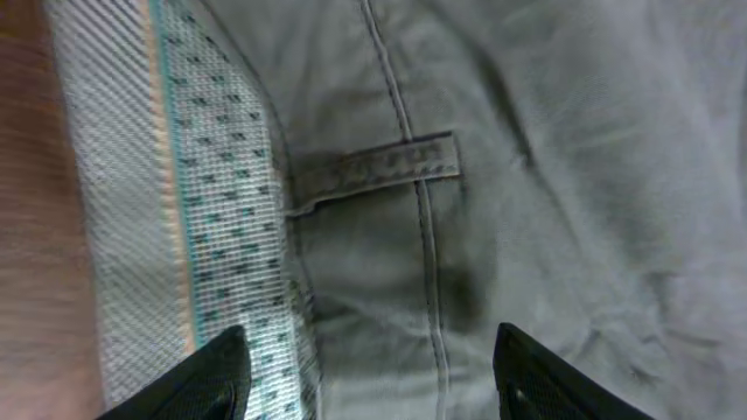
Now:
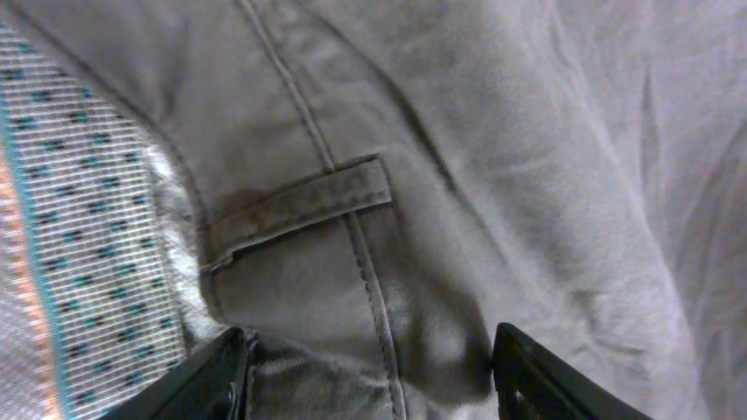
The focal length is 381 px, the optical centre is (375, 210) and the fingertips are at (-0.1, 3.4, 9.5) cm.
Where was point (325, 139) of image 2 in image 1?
[407, 111]
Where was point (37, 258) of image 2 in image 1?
[182, 195]
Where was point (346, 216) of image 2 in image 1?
[417, 183]
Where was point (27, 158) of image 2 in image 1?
[179, 111]
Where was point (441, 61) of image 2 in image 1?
[539, 32]
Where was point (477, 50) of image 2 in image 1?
[577, 21]
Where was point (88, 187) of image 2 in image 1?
[221, 139]
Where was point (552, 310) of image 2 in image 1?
[624, 295]
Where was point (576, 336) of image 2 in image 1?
[645, 324]
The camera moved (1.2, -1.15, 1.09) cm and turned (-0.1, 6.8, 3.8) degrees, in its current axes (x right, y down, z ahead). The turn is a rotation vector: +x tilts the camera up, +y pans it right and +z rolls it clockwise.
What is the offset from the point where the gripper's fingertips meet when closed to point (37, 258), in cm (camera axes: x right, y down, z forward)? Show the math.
In image 1: (182, 195)
Lens distortion: small
Without the rotation = (182, 195) rotated by (0.1, -6.8, -3.8) degrees = (121, 209)
Disparity in x = 121 - 37 = 84 px
Pixels from centre = 121 - 375 = -254 px
Depth = (focal length * move right - pixels from centre * move ahead) / disparity = (381 * 1.2 - (-254) * 1.09) / 84 = (457.2 - (-276.86)) / 84 = 734.06 / 84 = 8.7 cm
Right of the camera = (x - centre x) * depth / focal length = (37 - 375) * 8.7 / 381 = -7.7 cm
Down from the camera = (y - centre y) * depth / focal length = (258 - 210) * 8.7 / 381 = 1.1 cm
Offset = (right, down, depth) - fingertips = (-7.7, 1.1, 8.7) - (-0.1, 3.4, 9.5) = (-7.6, -2.3, -0.8) cm
Is that point where the fingertips would close? no
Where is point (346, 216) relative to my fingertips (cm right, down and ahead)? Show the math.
In image 1: (417, 183)
Lens distortion: small
Without the rotation = (417, 183) rotated by (0.1, -6.8, -3.8) degrees = (370, 181)
Disparity in y = 181 - 216 = -35 px
Pixels from centre = 181 - 210 = -29 px
Depth = (focal length * move down - pixels from centre * move ahead) / disparity = (381 * (-1.15) - (-29) * 1.09) / (-35) = (-438.15 - (-31.61)) / (-35) = -406.54 / (-35) = 11.6 cm
Right of the camera = (x - centre x) * depth / focal length = (346 - 375) * 11.6 / 381 = -0.9 cm
Down from the camera = (y - centre y) * depth / focal length = (216 - 210) * 11.6 / 381 = 0.2 cm
Offset = (right, down, depth) - fingertips = (-0.9, 0.2, 11.6) - (-0.1, 3.4, 9.5) = (-0.8, -3.2, 2.1) cm
Is that point where the fingertips would close? no
